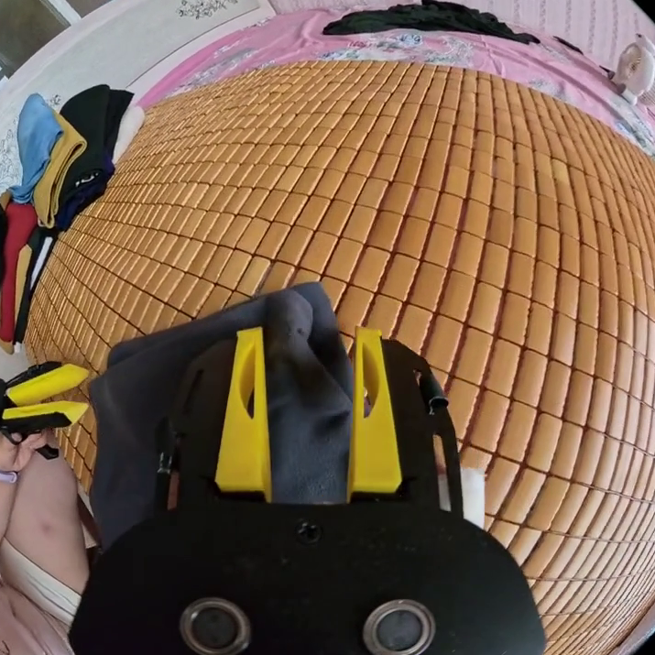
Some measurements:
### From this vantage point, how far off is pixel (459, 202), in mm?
210 millimetres

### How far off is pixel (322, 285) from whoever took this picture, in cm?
20 centimetres

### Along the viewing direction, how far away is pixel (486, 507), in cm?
13 centimetres

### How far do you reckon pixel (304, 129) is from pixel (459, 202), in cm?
23 centimetres

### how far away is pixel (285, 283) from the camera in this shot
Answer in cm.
22 centimetres

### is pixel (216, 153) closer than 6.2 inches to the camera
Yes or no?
No

